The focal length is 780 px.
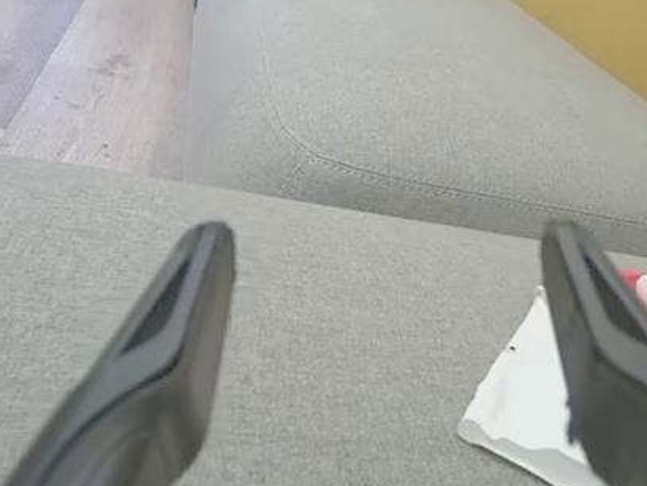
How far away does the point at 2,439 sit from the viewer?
0.732ft

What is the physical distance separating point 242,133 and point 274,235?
11.61 inches

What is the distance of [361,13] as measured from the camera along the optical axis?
0.871 m

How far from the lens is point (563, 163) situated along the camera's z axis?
655mm

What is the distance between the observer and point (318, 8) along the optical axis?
2.831ft

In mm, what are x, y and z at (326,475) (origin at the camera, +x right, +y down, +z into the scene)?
(1, 69, 238)

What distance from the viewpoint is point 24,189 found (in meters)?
0.349

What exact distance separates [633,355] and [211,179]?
619 mm

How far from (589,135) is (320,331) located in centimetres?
50.2

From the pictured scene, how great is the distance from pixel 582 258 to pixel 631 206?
0.603 meters

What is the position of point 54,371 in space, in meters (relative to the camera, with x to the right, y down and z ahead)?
(-0.083, 0.039, 0.250)

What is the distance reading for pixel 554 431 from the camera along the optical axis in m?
0.276

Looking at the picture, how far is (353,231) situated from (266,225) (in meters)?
0.049

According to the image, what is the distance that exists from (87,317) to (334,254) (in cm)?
12.8

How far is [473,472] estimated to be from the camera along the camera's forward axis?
0.253 metres

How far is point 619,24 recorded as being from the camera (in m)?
1.176

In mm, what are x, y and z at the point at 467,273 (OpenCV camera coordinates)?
(72, 15, 383)

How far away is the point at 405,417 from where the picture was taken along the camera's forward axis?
268 millimetres
